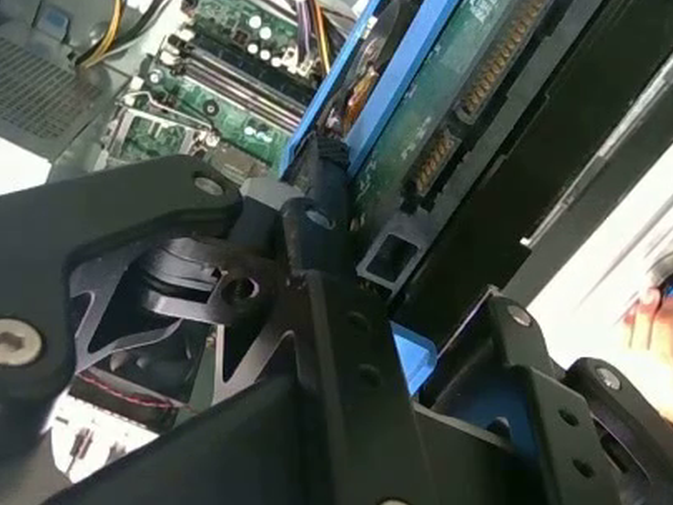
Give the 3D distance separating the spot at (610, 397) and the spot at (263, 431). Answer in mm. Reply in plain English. The actual distance between the spot at (610, 397) and the spot at (263, 431) is close to 68 millimetres.
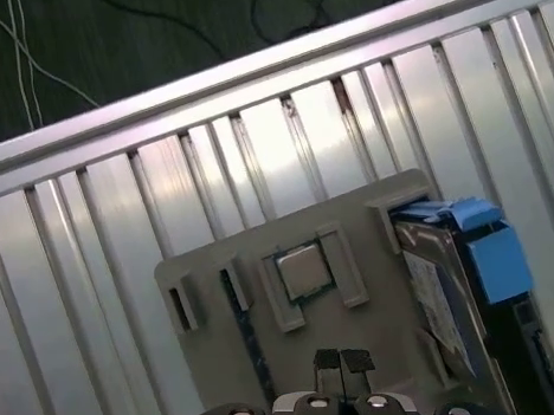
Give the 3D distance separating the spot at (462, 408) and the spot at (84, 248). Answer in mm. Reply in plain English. The actual distance between the spot at (462, 408) and the spot at (84, 248) is close to 307 millimetres.
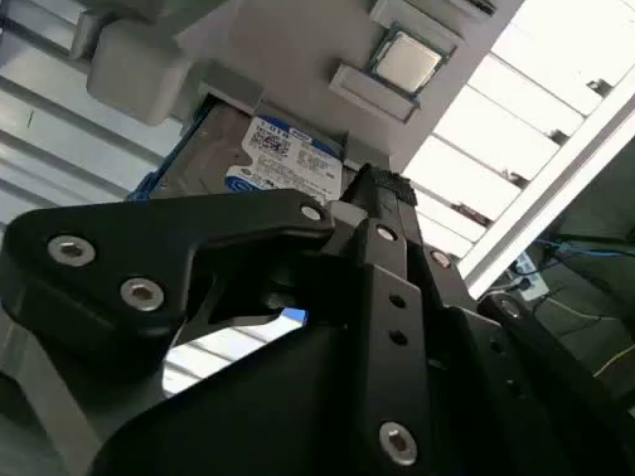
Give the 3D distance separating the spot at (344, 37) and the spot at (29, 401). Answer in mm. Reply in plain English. The actual distance between the spot at (344, 37) and the spot at (29, 401) is close to 269 millimetres.
